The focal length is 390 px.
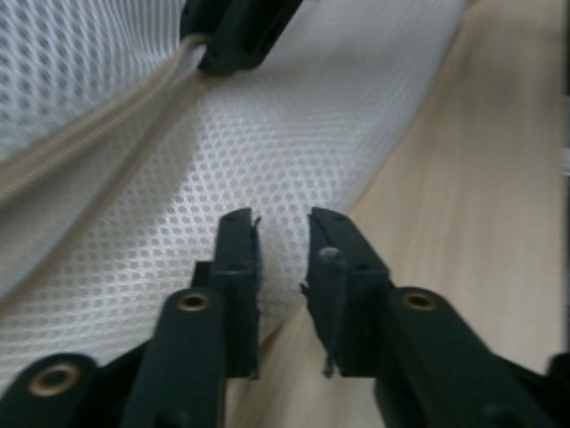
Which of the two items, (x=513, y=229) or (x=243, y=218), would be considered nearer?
(x=243, y=218)

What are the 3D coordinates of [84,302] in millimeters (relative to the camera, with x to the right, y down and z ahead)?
(-50, 22, 92)

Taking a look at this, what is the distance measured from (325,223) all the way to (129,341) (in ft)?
0.180

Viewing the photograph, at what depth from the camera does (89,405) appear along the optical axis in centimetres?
5.1

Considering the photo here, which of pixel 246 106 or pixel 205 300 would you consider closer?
pixel 205 300

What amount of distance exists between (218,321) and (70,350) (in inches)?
1.92

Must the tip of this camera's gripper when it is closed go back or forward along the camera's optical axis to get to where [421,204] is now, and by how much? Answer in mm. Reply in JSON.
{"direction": "forward", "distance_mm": 35}

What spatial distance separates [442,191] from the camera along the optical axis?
152mm

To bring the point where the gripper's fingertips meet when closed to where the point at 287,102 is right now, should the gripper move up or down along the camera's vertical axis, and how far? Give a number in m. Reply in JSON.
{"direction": "up", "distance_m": 0.052}

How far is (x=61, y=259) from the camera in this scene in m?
0.096

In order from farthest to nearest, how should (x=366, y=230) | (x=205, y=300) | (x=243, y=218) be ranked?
1. (x=366, y=230)
2. (x=243, y=218)
3. (x=205, y=300)

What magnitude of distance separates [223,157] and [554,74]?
6.58 inches

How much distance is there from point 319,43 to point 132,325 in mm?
133

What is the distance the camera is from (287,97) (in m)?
0.155

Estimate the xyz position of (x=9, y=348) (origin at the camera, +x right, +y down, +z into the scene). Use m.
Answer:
(-0.066, 0.032, 0.087)

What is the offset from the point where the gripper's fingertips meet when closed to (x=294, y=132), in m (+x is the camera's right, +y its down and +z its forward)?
(0.004, -0.038, 0.034)

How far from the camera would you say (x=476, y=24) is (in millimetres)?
209

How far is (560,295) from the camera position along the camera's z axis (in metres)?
0.137

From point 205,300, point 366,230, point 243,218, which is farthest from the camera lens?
point 366,230

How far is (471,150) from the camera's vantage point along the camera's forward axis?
0.165 meters

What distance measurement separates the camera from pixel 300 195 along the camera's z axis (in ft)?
0.394

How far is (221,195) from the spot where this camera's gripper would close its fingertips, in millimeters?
24

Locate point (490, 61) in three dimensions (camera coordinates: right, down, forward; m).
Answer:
(0.099, -0.074, 0.195)

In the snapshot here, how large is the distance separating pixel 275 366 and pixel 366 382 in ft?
0.083

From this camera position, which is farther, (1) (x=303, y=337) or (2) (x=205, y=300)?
(1) (x=303, y=337)

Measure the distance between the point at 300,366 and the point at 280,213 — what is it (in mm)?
45

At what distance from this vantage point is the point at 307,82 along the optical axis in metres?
0.159
